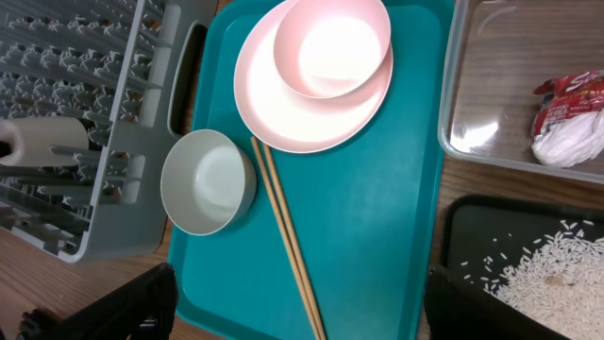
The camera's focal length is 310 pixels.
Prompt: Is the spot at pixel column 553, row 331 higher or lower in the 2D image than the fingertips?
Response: lower

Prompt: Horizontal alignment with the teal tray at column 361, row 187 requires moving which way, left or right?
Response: right

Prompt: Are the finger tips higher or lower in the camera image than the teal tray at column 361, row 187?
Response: lower

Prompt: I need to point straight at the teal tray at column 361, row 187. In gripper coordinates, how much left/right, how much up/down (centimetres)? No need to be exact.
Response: right by 7 centimetres; down by 8 centimetres

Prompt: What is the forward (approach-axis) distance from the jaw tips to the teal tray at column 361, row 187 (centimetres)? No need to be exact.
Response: approx. 22 centimetres

